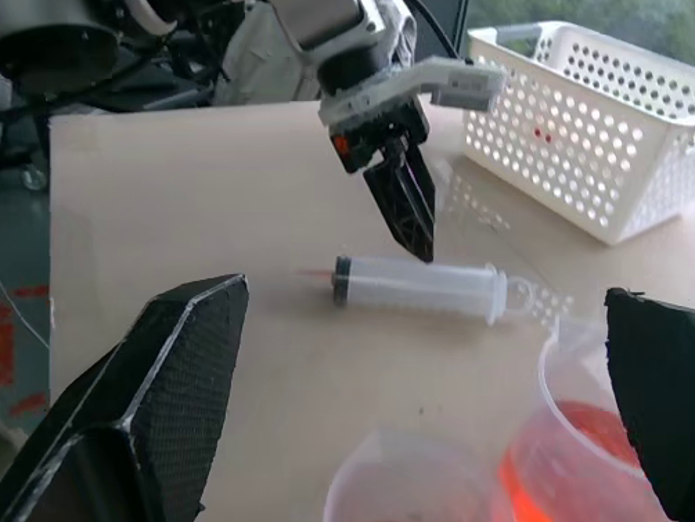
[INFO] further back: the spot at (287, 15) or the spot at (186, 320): The spot at (287, 15)
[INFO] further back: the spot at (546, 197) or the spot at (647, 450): The spot at (546, 197)
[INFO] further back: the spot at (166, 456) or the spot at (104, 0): The spot at (104, 0)
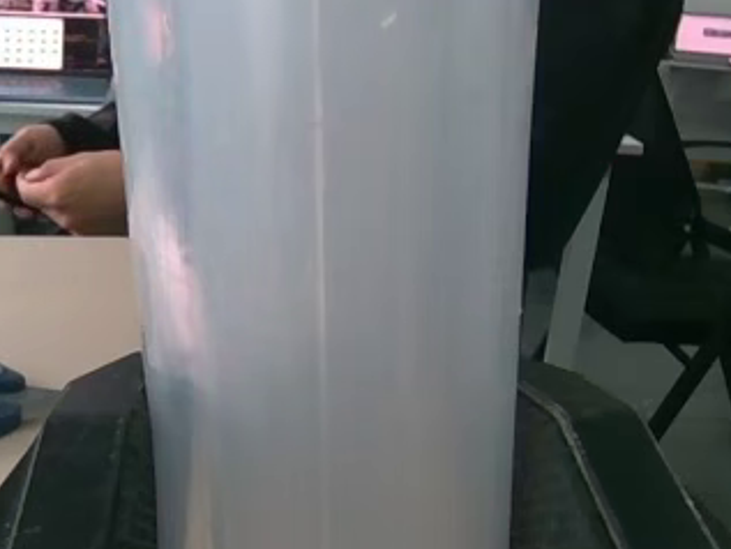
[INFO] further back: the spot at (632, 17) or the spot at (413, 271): The spot at (632, 17)
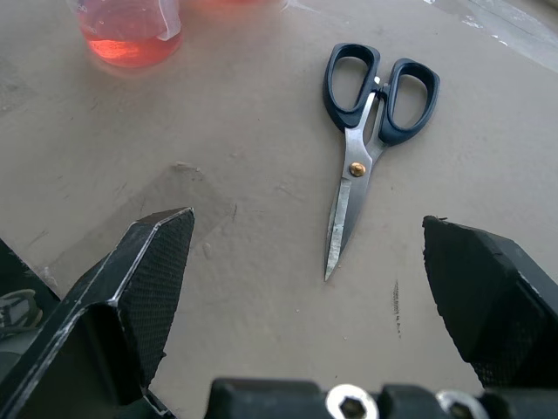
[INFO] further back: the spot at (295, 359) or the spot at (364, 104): The spot at (364, 104)
